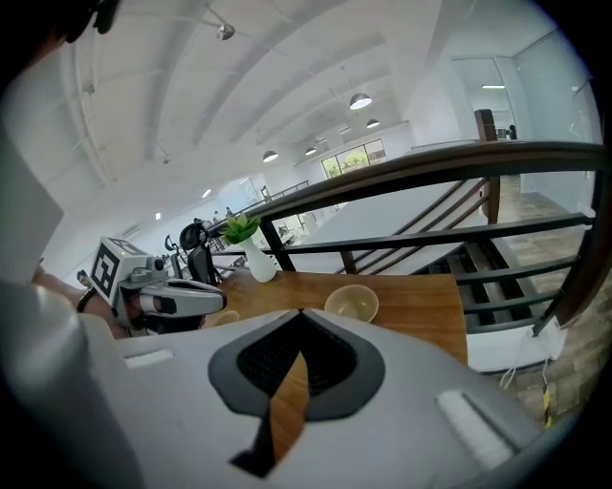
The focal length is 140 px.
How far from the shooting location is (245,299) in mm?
556

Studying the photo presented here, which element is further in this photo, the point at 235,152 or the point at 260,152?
the point at 260,152

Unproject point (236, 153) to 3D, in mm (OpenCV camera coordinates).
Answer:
(-2375, -3101, 4561)

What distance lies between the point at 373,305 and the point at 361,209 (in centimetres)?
183.3

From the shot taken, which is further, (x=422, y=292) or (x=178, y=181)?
(x=178, y=181)

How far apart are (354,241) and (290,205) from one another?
10.60 inches

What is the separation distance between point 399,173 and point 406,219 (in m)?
1.666

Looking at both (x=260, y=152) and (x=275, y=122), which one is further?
(x=260, y=152)

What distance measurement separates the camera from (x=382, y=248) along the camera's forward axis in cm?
45.0

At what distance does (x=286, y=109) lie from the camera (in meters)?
3.650

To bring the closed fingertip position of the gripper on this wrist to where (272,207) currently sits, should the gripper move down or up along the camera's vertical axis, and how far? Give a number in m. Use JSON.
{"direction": "up", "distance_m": 0.180}

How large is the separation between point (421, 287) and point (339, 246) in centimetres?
30.3

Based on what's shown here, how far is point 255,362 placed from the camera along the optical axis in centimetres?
5.5

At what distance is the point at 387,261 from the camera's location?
6.285 ft

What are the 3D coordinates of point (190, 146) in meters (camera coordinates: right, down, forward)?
(-3.457, -2.863, 3.385)

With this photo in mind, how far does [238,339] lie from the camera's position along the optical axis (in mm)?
55

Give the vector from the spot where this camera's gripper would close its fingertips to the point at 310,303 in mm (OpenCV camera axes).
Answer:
(31, 140, 304)

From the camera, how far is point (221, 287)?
0.732 metres

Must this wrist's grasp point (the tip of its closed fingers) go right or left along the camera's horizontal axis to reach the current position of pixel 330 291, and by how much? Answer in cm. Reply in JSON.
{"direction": "right", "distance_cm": 9.2}

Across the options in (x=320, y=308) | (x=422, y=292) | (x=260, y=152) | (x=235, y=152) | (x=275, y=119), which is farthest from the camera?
(x=260, y=152)

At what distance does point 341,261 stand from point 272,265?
2.046 m

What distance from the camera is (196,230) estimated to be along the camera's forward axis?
89.4cm

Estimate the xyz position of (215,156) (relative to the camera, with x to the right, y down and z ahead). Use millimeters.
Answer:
(-2944, -2812, 4119)

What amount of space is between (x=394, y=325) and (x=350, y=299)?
119 millimetres

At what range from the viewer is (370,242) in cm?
46.8

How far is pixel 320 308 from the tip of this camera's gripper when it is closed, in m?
0.309

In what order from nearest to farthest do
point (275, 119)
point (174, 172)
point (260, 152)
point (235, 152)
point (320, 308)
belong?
point (320, 308)
point (174, 172)
point (275, 119)
point (235, 152)
point (260, 152)
